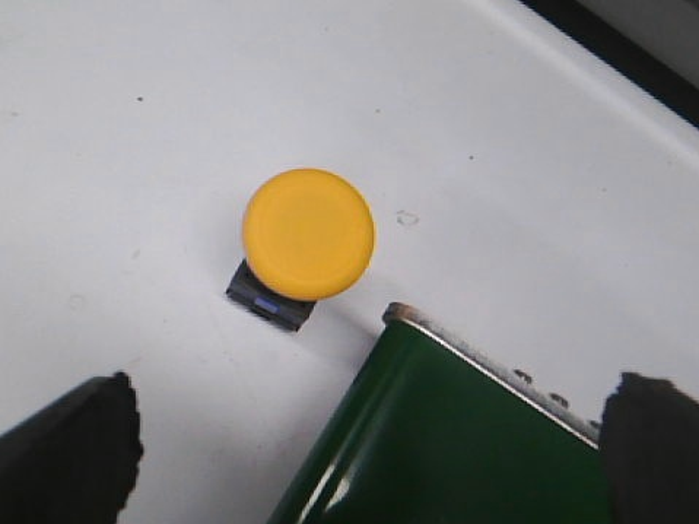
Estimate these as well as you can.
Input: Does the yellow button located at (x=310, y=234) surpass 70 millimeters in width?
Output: No.
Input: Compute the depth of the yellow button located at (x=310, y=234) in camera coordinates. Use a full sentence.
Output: The estimated depth of the yellow button located at (x=310, y=234) from the camera is 20.1 centimeters.
